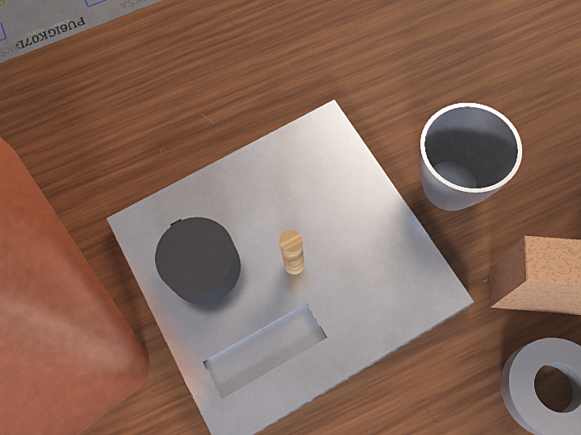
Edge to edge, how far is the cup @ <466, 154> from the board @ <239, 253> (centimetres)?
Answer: 1.7
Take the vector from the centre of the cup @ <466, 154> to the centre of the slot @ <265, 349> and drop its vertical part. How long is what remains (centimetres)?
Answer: 18.9
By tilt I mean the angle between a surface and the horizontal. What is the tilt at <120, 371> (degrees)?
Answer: 90
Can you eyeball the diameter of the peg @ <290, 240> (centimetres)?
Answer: 1.5
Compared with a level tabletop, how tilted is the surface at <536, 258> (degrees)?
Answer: 0
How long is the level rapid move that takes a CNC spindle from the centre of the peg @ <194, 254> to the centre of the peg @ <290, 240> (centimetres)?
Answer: 6.5
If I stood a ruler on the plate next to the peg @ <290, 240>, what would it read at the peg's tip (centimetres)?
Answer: 5.7
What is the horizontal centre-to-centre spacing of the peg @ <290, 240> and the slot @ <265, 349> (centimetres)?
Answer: 6.3
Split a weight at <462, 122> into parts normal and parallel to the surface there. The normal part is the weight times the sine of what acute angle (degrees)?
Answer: 8
